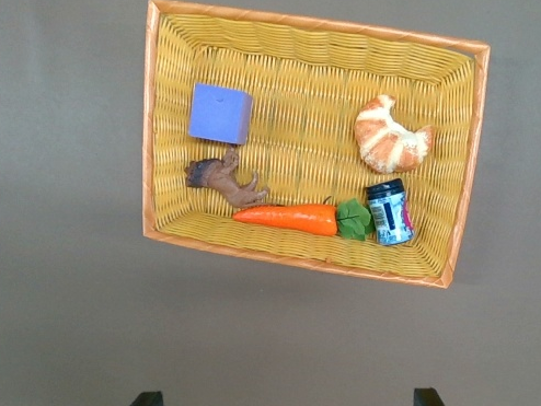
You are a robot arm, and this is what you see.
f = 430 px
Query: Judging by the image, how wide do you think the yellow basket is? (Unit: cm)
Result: 39.2
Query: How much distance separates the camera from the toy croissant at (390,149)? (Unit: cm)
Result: 51.3
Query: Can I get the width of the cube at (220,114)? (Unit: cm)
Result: 6.8
